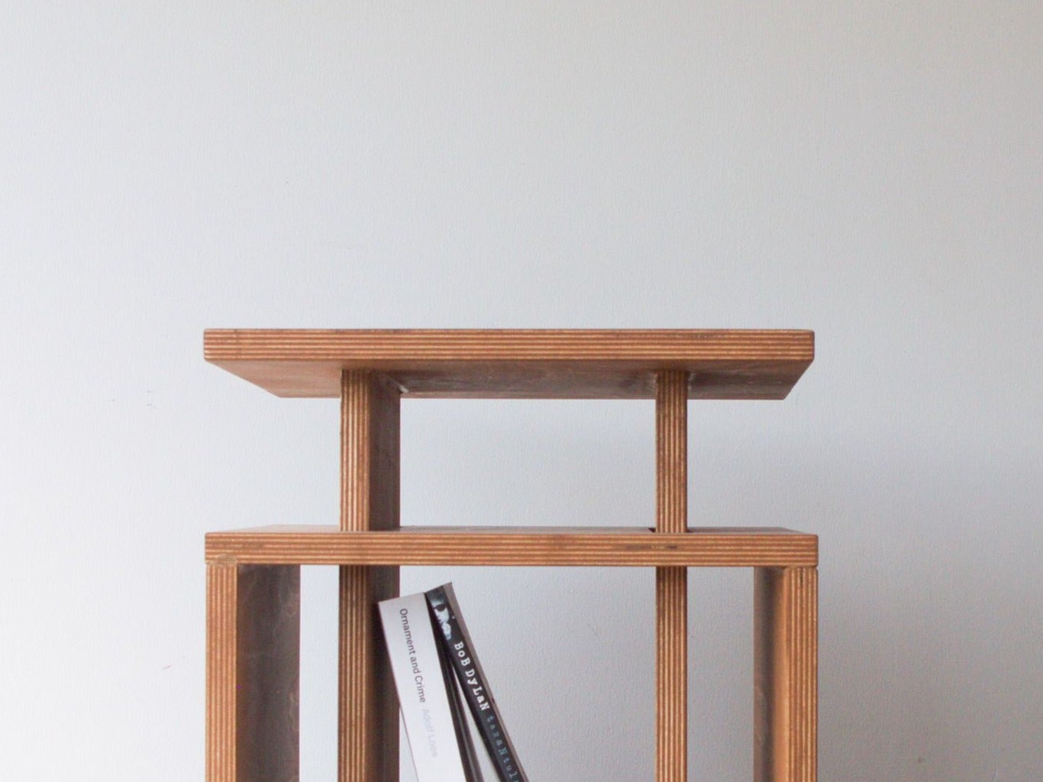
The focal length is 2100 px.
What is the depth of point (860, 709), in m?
1.507
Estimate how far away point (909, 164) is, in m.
1.522
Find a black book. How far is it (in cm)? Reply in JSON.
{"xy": [503, 751], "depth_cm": 115.0}
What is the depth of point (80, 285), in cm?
144.1
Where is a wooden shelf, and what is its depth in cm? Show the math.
Position in the image: (515, 547)
Edges: (207, 541), (811, 547)
Apparent size = sqrt((811 - 207)^2 + (547 - 541)^2) = 604 px
Physical size: about 31.8 cm
Distance from the camera = focal length * physical size / apparent size = 2100 * 31.8 / 604 = 110.6 cm
